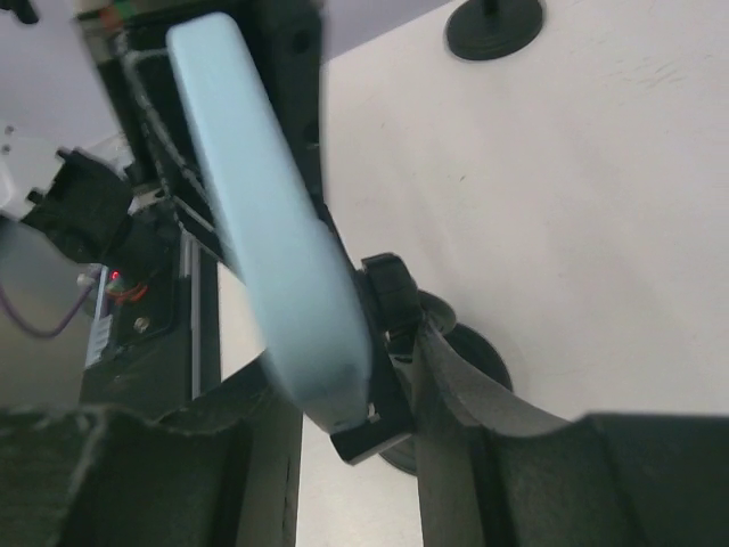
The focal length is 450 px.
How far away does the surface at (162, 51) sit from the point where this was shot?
Roughly 12.3 cm.
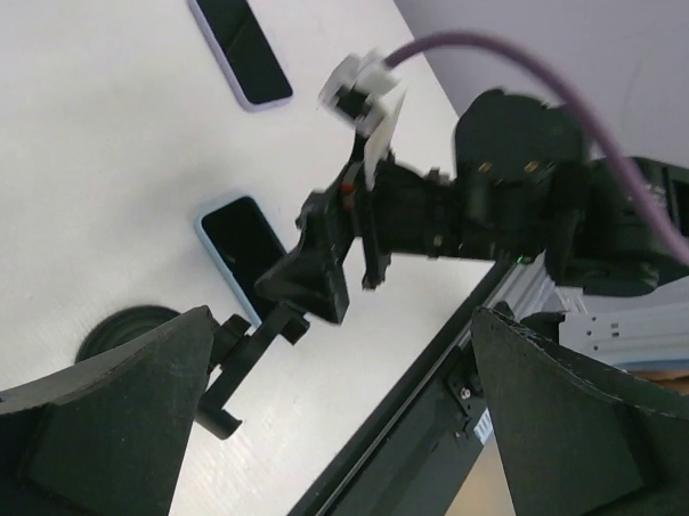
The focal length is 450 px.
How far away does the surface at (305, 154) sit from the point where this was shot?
Roughly 56.0 cm.
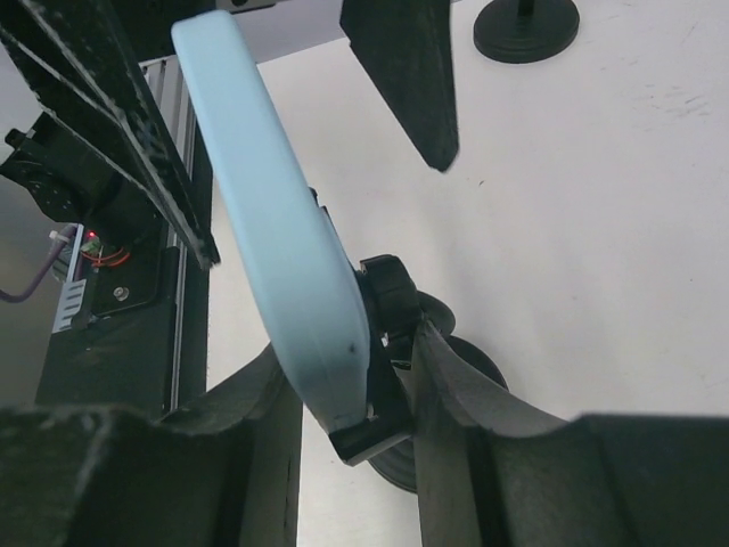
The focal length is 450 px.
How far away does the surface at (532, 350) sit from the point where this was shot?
Roughly 32.6 cm.
